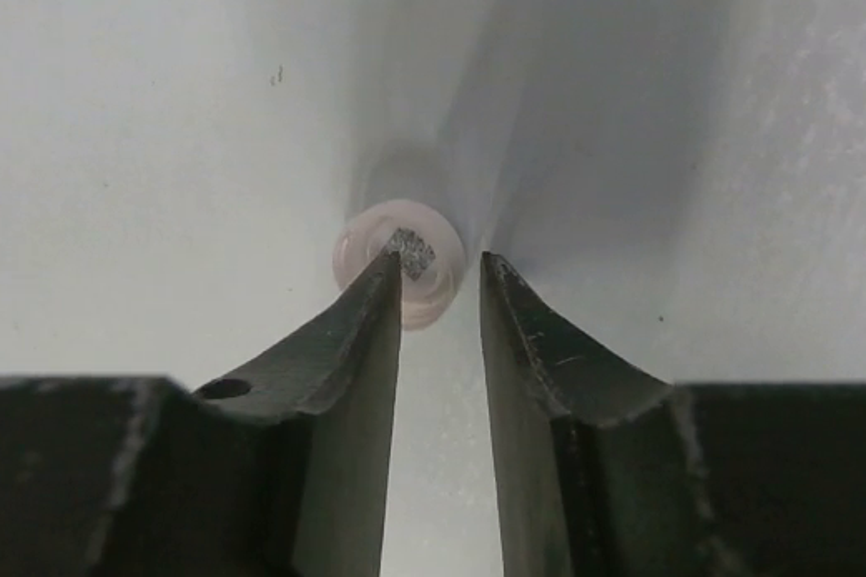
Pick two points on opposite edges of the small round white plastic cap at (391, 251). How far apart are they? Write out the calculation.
True size ≈ 3.1 cm
Edges: (347, 223), (455, 292)
Size in pixels = √((455 − 347)² + (292 − 223)²) = 128 px
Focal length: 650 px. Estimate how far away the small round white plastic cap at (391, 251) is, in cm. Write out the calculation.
Depth = focal length × true size / size in pixels = 650 × 3.1 / 128 = 15.7 cm
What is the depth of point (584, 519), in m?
0.050
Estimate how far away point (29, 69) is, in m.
0.186
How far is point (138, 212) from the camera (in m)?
0.190
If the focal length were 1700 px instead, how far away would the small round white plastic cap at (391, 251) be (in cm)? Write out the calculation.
Depth = focal length × true size / size in pixels = 1700 × 3.1 / 128 = 41.2 cm
